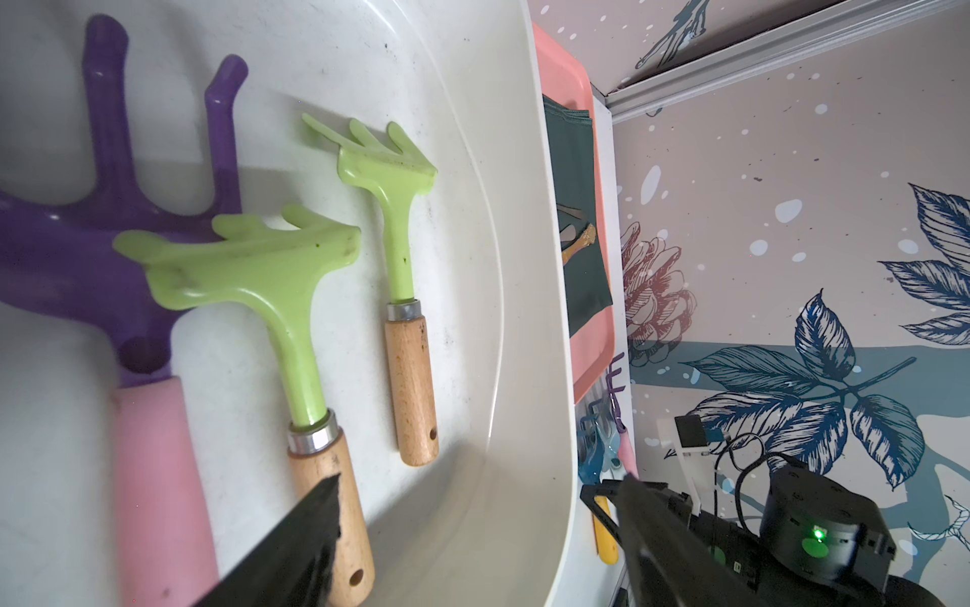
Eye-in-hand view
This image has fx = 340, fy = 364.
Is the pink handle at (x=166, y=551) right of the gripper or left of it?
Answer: left
